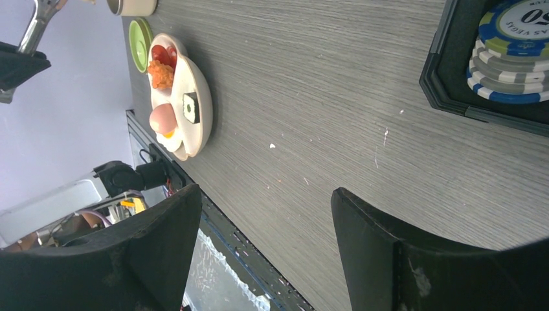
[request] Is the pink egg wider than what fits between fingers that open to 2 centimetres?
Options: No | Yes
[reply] Yes
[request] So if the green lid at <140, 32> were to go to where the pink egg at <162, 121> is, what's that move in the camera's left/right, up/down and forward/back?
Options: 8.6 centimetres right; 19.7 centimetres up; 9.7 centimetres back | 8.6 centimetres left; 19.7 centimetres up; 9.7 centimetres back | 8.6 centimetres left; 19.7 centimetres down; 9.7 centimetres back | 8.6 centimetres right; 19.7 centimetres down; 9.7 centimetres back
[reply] 8.6 centimetres right; 19.7 centimetres down; 9.7 centimetres back
